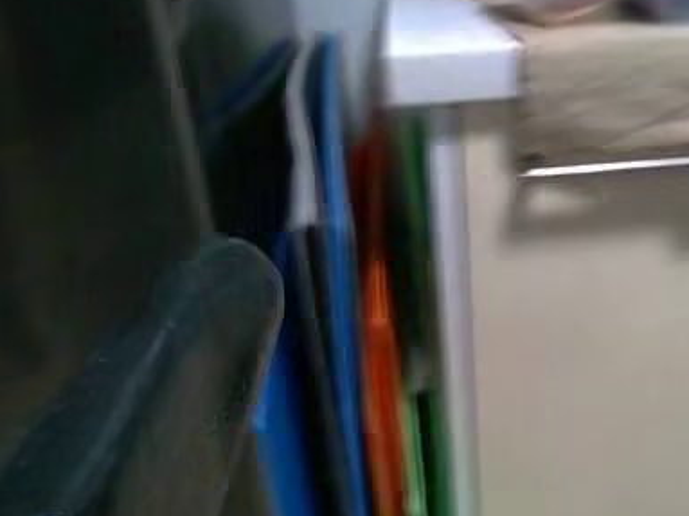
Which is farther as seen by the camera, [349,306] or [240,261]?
[349,306]

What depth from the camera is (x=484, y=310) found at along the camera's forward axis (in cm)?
58.4

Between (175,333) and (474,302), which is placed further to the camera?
(474,302)

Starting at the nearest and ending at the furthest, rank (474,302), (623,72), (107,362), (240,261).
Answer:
(107,362), (240,261), (623,72), (474,302)

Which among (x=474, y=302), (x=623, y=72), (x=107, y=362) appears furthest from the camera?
(x=474, y=302)

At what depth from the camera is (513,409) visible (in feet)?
2.07

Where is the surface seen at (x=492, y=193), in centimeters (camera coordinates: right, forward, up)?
(10.8, 53.2, 4.7)

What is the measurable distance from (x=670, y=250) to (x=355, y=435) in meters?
0.28

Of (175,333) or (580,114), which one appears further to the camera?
(580,114)

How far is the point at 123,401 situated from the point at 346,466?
0.47m

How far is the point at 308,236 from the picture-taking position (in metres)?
0.44

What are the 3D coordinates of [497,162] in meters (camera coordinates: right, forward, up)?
(0.109, 0.517, 0.068)

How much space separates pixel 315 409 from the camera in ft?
1.65

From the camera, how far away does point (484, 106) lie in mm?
495

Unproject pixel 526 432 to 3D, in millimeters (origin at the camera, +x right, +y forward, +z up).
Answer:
(160, 644, -154)

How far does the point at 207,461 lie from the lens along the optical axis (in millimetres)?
86

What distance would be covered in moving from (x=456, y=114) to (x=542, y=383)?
0.25m

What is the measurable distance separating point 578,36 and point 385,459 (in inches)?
12.97

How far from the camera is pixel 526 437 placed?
2.126 ft

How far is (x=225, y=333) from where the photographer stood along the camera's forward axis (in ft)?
0.28

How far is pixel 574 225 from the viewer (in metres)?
0.54

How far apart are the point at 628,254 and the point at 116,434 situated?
21.41 inches

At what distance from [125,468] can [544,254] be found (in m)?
0.52
